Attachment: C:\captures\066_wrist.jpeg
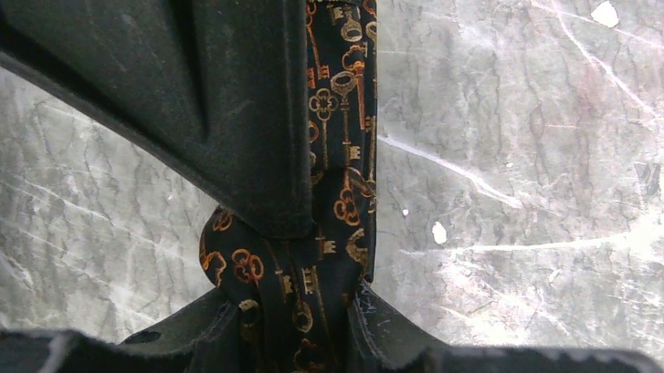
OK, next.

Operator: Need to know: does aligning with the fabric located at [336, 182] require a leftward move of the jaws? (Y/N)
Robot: N.
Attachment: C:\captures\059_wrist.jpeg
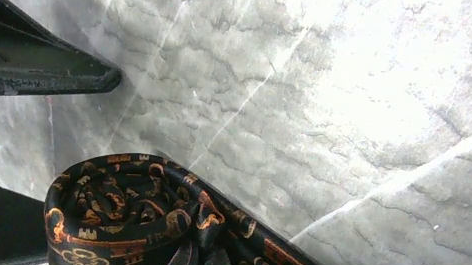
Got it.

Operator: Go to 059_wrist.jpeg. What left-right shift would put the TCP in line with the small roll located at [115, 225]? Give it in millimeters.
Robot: 28 millimetres left.
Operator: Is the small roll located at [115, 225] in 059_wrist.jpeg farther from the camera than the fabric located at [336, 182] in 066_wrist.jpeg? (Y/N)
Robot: Y.
